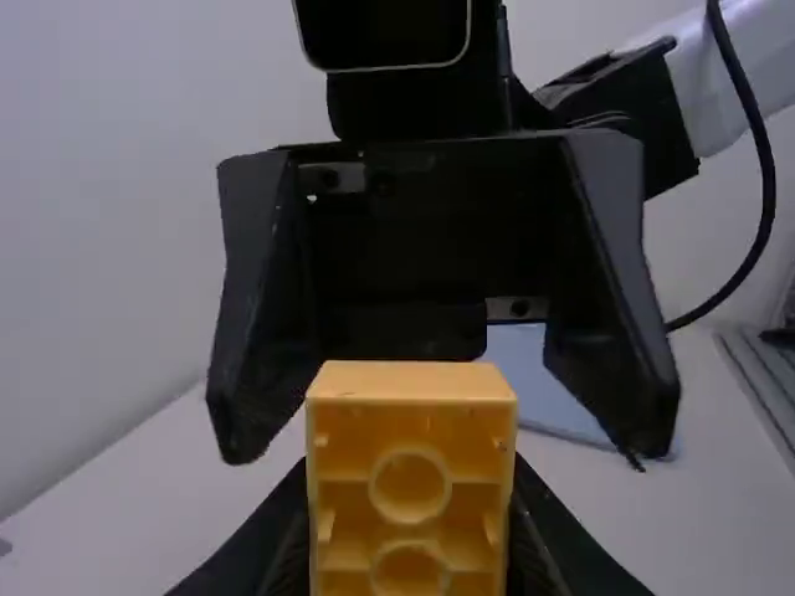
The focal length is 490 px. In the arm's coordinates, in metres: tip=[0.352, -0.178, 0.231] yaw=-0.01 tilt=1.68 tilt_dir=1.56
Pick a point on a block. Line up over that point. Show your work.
Block: at (411, 478)
Where the gripper would land: (410, 478)
Offset right in the image ≈ 0.000 m
Offset up in the image ≈ -0.016 m
Image right, in the arm's axes = (cos(yaw), sin(yaw)) = (cos(-0.01), sin(-0.01)) = (1.000, -0.010)
Image up, in the arm's axes = (-sin(yaw), cos(yaw)) = (0.010, 1.000)
Move = offset right × image right + offset up × image up = 0.000 × (1.000, -0.010) + (-0.016) × (0.010, 1.000) = (0.000, -0.016) m
Target = tip + move = (0.352, -0.178) + (0.000, -0.016) = (0.352, -0.194) m
Distance to move = √(0.000² + (-0.016)²) = 0.016 m
Lined up already (within 0.02 m)? 0.016 < 0.02, so yes
